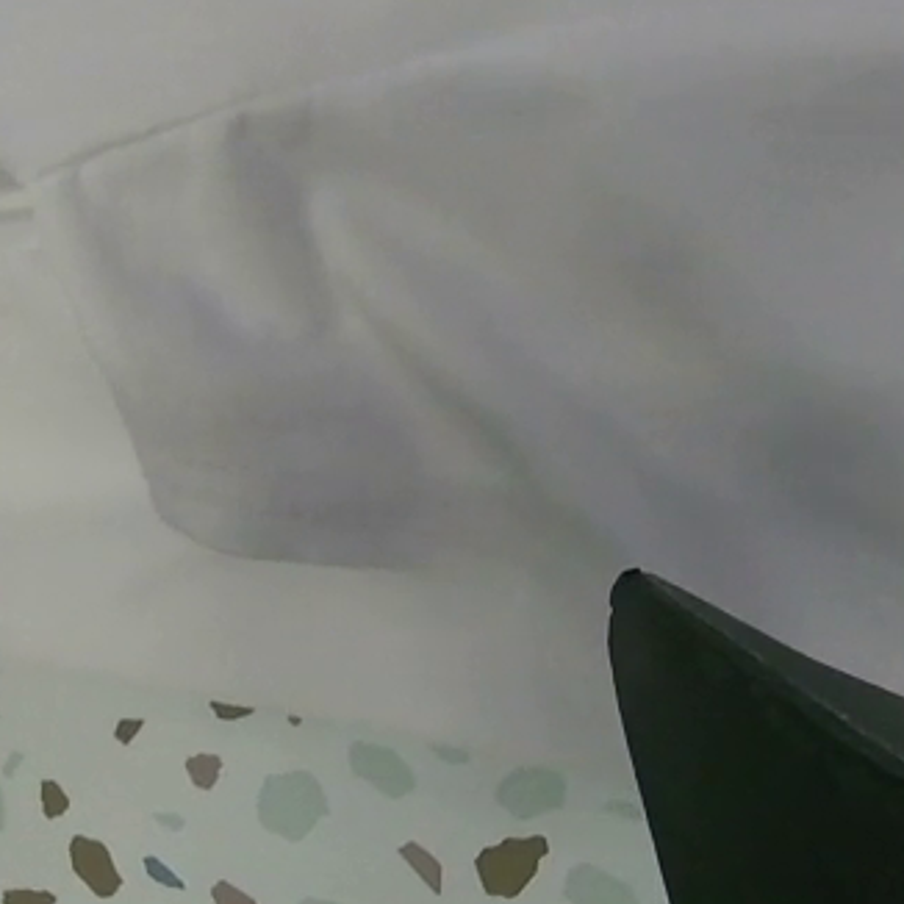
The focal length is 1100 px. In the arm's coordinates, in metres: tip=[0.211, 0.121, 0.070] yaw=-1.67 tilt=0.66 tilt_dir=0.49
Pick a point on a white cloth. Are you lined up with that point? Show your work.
White cloth: pixel (309, 228)
Going straight down, the gripper lands at: (427, 462)
Gap right in the image ≈ -0.022 m
Gap up in the image ≈ 0.041 m
Image right, in the arm's axes = (cos(yaw), sin(yaw)) = (cos(-1.67), sin(-1.67)) = (-0.099, -0.995)
Image up, in the arm's axes = (-sin(yaw), cos(yaw)) = (0.995, -0.099)
Move = gap right * image right + gap up * image up = -0.022 * (-0.099, -0.995) + 0.041 * (0.995, -0.099) = (0.043, 0.018) m
New position = tip + move = (0.211, 0.121) + (0.043, 0.018) = (0.254, 0.139) m
Distance to move = sqrt(0.043^2 + 0.018^2) = 0.047 m
Lined up (within 0.02 m)? 0.047 >= 0.02, so no
